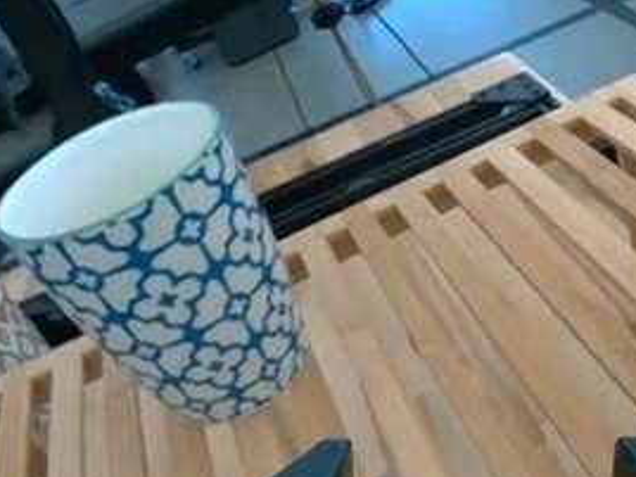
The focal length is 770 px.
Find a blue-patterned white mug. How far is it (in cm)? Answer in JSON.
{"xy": [131, 224], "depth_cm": 23.8}
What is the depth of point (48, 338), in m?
0.703
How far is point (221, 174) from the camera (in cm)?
25.7
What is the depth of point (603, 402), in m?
0.265
